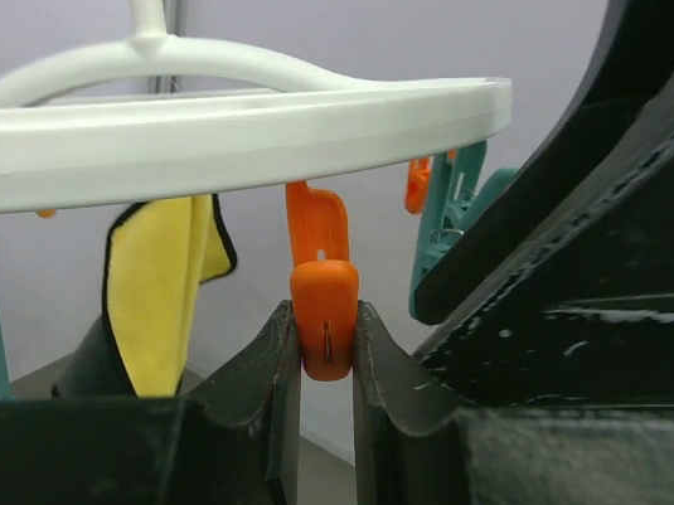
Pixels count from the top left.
Find an orange clip and give the pixel.
(320,249)
From the spot at (520,346), how far is the spot at (8,229)? Give it in mm. Roughly is fine. Tell me briefly.
Estimated: 656 mm.
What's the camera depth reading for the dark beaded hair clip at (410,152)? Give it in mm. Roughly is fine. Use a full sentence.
I can't answer that: there isn't a dark beaded hair clip in the photo.
I'd like the distance from the camera to the spot at (379,256). Give it in mm. Roughly is fine. Tell me briefly.
It's roughly 614 mm from the lens.
